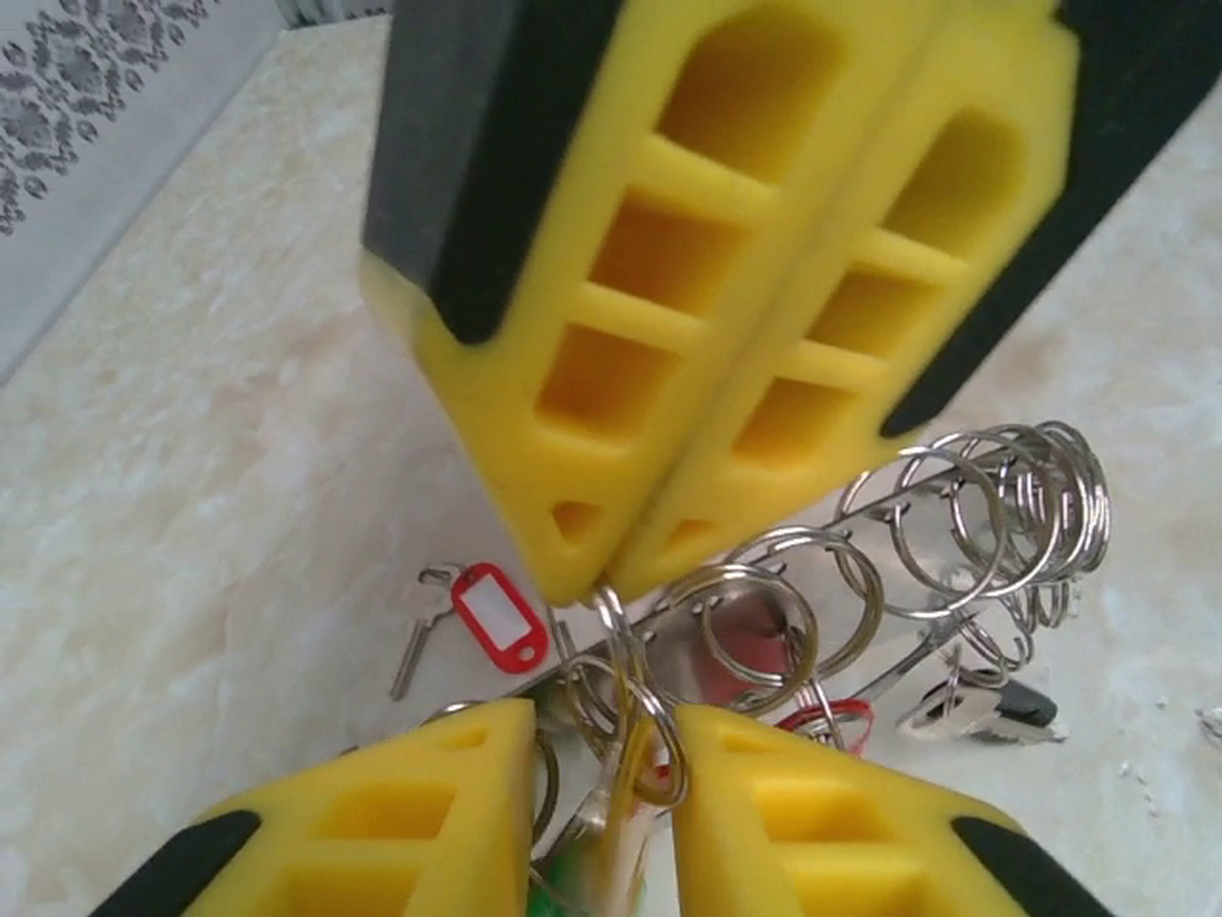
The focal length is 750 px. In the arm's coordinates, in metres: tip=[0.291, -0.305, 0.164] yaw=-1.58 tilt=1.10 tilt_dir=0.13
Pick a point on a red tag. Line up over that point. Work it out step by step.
Red tag: at (493, 618)
Going straight down, the gripper lands at: (741, 885)
Gap right in the picture ~ -0.081 m
Gap up in the picture ~ 0.087 m
Picture right, in the arm's axes = (cos(yaw), sin(yaw)) = (cos(-1.58), sin(-1.58)) = (-0.009, -1.000)
Picture up, in the arm's axes = (-sin(yaw), cos(yaw)) = (1.000, -0.009)
Move = gap right * picture right + gap up * picture up = -0.081 * (-0.009, -1.000) + 0.087 * (1.000, -0.009) = (0.088, 0.080) m
New position = tip + move = (0.291, -0.305) + (0.088, 0.080) = (0.379, -0.225) m
Distance to move = sqrt(0.088**2 + 0.080**2) = 0.119 m
Lined up before moving (within 0.02 m)? 0.119 >= 0.02, so no
